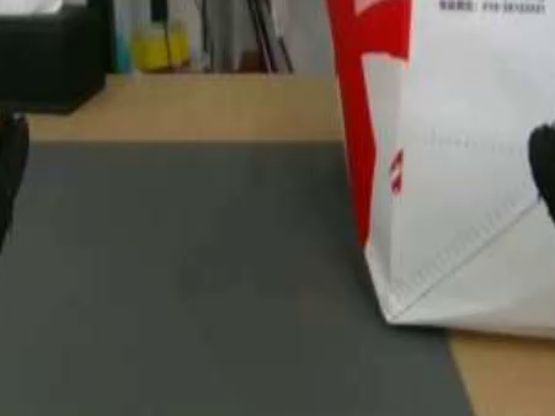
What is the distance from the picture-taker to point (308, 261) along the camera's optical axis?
48.6 centimetres

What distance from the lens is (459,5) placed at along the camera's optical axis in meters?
0.354

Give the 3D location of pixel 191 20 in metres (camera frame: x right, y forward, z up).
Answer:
(-0.310, 2.079, 0.500)

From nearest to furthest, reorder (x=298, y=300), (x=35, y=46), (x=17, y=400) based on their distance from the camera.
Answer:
(x=17, y=400) < (x=298, y=300) < (x=35, y=46)

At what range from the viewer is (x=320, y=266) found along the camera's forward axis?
0.480 m

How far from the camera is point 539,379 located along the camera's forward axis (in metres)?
0.391

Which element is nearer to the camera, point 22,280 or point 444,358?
point 444,358

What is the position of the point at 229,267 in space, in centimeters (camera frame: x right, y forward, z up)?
(-4.0, 47.9, -3.5)

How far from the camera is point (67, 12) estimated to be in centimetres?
77.1

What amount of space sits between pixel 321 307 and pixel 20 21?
0.525 metres

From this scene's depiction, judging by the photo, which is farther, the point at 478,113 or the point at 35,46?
the point at 35,46

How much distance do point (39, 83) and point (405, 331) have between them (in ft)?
1.802

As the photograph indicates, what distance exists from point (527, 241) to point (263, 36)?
2.720m

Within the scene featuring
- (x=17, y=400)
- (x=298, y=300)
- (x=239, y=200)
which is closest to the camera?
(x=17, y=400)

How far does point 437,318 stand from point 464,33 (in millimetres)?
138

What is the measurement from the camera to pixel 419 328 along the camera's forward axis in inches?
16.67

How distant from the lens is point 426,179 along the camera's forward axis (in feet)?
1.249

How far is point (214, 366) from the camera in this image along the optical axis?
391mm

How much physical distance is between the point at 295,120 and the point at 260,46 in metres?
2.362

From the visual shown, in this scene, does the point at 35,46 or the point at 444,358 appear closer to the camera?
the point at 444,358

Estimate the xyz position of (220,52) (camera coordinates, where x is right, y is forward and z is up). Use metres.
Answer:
(-0.257, 2.608, 0.518)

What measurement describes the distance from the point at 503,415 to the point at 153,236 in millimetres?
289

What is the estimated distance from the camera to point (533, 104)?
14.20 inches
